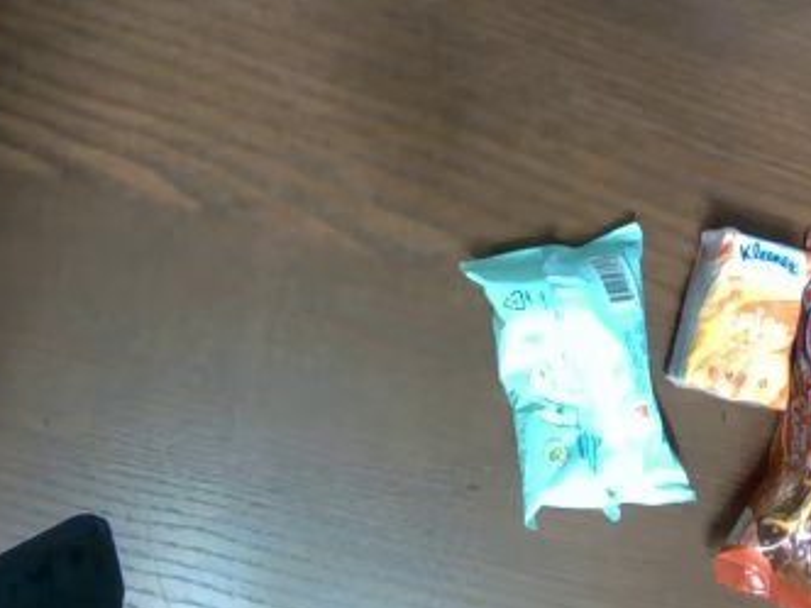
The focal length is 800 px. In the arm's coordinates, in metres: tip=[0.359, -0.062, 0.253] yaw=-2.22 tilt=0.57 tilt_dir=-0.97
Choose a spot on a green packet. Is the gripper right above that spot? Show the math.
Green packet: pixel (565, 291)
Spot straight below the gripper: (371, 406)
Error right in the image ≈ 0.078 m
Error up in the image ≈ 0.050 m
Image right, in the arm's axes = (cos(yaw), sin(yaw)) = (cos(-2.22), sin(-2.22)) = (-0.605, -0.797)
Image up, in the arm's axes = (-sin(yaw), cos(yaw)) = (0.797, -0.605)
Move = error right × image right + error up × image up = 0.078 × (-0.605, -0.797) + 0.050 × (0.797, -0.605) = (-0.007, -0.092) m
Goal = tip + move = (0.359, -0.062) + (-0.007, -0.092) = (0.352, -0.154) m
Length of the move = √((-0.007)² + (-0.092)²) = 0.092 m
Lined up (within 0.02 m)? 0.092 ≥ 0.02, so no
